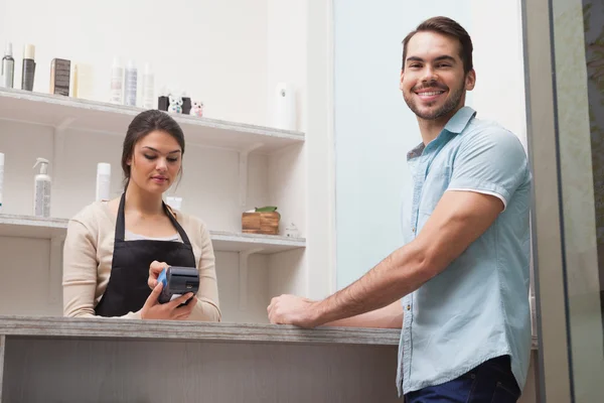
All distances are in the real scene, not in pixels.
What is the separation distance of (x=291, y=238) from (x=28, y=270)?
1085 mm

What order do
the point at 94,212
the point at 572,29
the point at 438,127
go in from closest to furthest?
the point at 572,29 < the point at 438,127 < the point at 94,212

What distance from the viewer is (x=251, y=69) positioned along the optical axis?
3.66 m

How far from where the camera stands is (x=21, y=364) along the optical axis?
1.52 meters

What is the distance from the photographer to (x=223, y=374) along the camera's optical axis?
1712 millimetres

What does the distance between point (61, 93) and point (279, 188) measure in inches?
42.7

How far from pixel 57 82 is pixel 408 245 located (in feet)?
6.45

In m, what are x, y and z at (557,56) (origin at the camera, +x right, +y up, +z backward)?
(0.50, 0.28, -1.49)

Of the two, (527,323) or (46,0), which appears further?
(46,0)

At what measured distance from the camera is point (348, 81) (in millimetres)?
3289

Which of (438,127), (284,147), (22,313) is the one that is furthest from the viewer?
(284,147)

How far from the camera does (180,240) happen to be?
2.46 m

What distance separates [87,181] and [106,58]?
55 centimetres

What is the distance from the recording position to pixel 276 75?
11.9 ft

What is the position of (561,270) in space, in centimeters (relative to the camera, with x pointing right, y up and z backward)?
(52, -14, -152)

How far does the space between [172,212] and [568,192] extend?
141 centimetres

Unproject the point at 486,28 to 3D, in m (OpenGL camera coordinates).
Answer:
(0.53, 0.49, -2.16)

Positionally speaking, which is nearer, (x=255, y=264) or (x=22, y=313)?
(x=22, y=313)

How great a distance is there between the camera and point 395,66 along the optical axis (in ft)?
9.64

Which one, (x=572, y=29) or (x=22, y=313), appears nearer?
(x=572, y=29)

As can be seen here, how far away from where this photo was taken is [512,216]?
4.95 feet

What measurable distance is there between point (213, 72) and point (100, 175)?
837mm

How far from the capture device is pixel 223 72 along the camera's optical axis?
359 centimetres
